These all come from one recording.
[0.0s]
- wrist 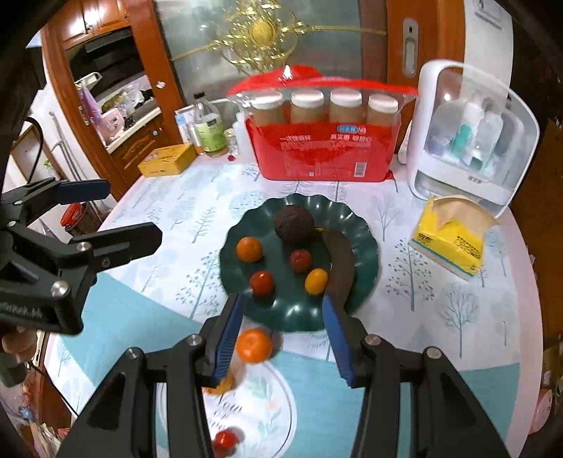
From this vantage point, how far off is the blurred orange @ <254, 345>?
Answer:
Its depth is about 235 millimetres.
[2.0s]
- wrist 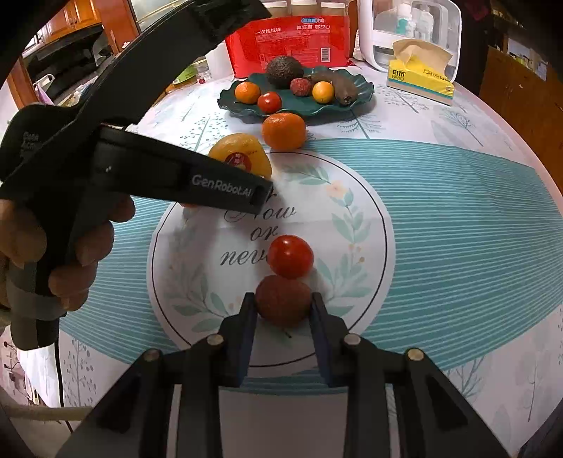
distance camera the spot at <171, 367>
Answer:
Somewhere near 63 millimetres.
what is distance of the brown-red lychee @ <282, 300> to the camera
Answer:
The brown-red lychee @ <282, 300> sits about 106 millimetres away.
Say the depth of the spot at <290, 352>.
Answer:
Roughly 116 millimetres.
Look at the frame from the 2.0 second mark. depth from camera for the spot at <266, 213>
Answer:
170 millimetres.
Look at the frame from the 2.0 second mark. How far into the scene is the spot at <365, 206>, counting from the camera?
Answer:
About 162 millimetres from the camera.
